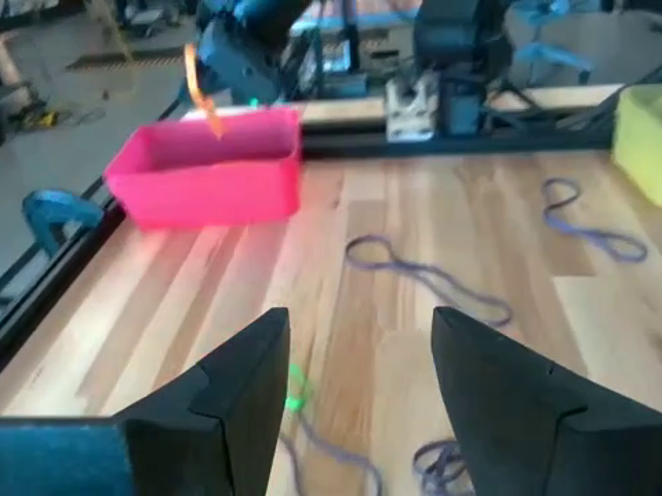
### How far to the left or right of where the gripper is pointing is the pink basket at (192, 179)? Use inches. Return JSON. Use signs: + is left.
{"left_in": 5.2}

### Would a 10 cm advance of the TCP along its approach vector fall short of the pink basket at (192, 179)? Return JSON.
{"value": true}

